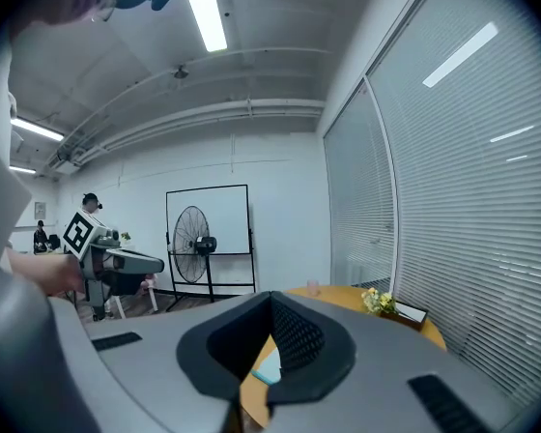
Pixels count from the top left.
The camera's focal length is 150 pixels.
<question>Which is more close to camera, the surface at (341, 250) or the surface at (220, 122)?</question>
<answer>surface at (341, 250)</answer>
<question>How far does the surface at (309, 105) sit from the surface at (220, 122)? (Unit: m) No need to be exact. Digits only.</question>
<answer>1.6</answer>
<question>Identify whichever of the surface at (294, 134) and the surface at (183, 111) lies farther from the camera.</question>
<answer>surface at (294, 134)</answer>
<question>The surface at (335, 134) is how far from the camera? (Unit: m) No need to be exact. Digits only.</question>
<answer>1.6</answer>
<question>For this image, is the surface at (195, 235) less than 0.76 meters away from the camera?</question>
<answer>No</answer>
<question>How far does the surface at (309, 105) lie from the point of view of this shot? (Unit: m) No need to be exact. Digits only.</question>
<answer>1.8</answer>
